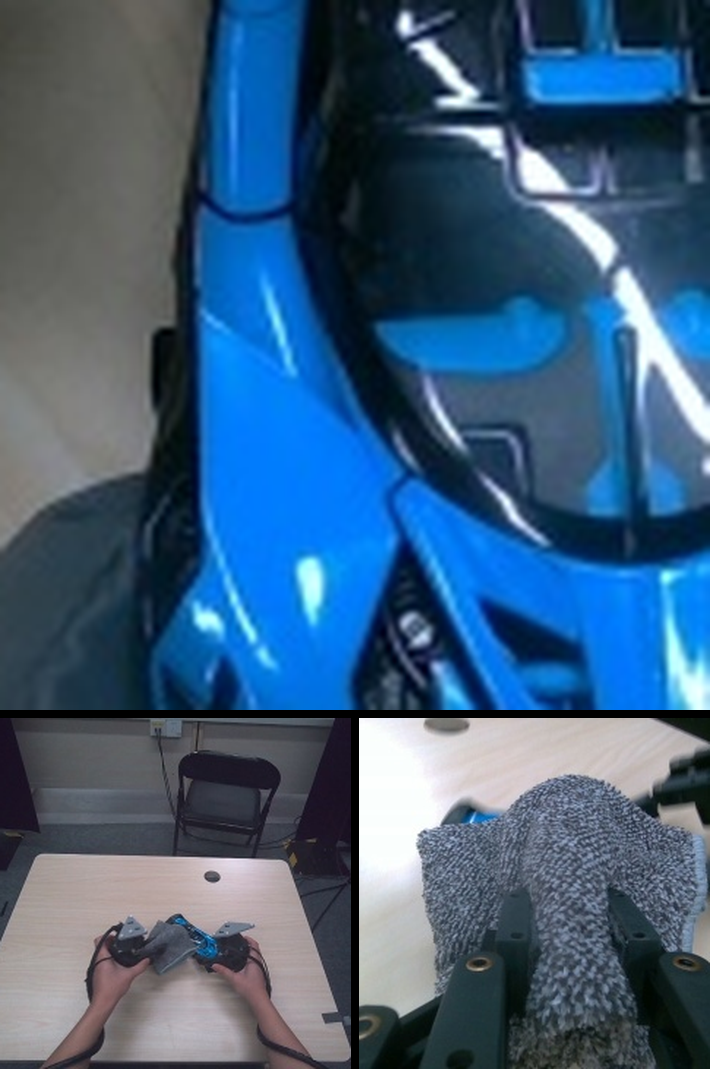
How far off is the black canopy at pixel [639, 361] from whoever took this picture?
[A] 0.120 m [B] 0.080 m
Answer: B
Can you tell if the spot at [355, 658] is closer to the camera than the spot at [9, 348]?
[A] Yes [B] No
Answer: A
Is distance camera to the spot at [246, 111] smaller than 0.05 m?
[A] Yes [B] No
Answer: B
Report the depth value at the spot at [367, 555].
[A] 0.140 m [B] 0.478 m [C] 0.259 m [D] 0.076 m
Answer: D
Report the depth value at the spot at [160, 227].
[A] 0.138 m [B] 0.639 m [C] 0.297 m
Answer: A
From where this photo was taken, how far away is the spot at [33, 573]?
[A] 0.019 m [B] 0.165 m [C] 0.080 m [D] 0.039 m
Answer: C
distance from camera to the spot at [700, 275]?
[A] 0.040 m [B] 0.020 m [C] 0.081 m
Answer: C
